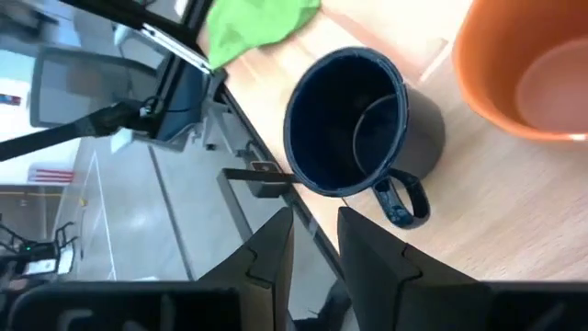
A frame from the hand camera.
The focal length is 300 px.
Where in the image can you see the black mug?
<357, 124>
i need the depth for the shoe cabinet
No shoe cabinet in view
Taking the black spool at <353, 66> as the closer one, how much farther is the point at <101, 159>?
Not in this picture
